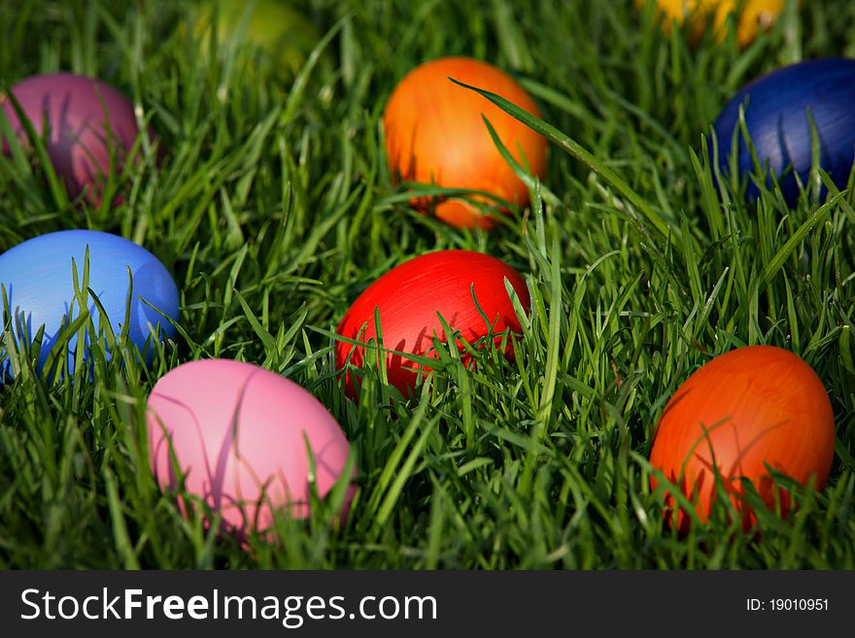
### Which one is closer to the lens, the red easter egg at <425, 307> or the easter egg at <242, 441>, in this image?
easter egg

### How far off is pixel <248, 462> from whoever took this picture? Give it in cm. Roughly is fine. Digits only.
36

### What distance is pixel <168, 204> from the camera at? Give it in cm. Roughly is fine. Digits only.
48

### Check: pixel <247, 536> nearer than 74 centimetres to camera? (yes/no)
yes

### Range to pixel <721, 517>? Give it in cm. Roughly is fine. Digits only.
36

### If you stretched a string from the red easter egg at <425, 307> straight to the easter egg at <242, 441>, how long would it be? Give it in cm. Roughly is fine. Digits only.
8

